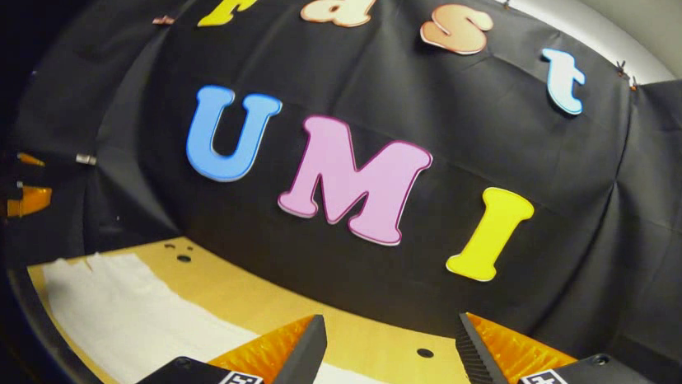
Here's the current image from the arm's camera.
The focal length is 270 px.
What is the depth value of the surface at 504,188? [cm]
58.7 cm
What is the depth value of the surface at 306,161? [cm]
67.7 cm
What is the depth value of the surface at 315,16? [cm]
62.7 cm
What is the depth value of the surface at 478,311? [cm]
64.8 cm
What is the depth value of the surface at 232,374? [cm]
6.7 cm
